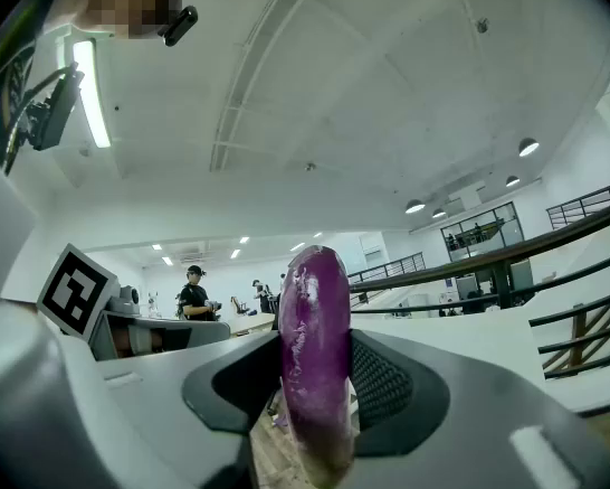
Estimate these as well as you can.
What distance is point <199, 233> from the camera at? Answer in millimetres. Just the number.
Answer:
2520
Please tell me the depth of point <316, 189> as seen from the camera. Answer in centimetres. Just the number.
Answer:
385.2
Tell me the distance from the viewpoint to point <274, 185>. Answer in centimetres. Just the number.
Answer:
334.3
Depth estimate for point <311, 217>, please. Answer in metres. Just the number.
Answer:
3.793
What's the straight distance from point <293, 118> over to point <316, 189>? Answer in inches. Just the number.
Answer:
68.8
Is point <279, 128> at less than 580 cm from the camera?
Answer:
yes
